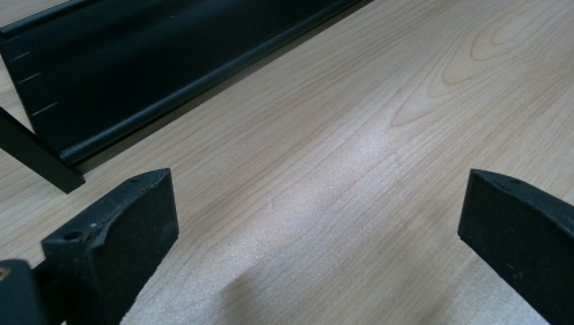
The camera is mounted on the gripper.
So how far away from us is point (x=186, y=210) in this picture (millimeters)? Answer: 175 mm
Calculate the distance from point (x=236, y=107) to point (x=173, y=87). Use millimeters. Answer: 49 mm
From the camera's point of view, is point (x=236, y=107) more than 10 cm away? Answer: yes
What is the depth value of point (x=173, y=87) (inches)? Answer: 8.8 in
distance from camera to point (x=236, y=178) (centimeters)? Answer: 18.7 cm
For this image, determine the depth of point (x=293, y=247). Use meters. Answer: 0.155 m
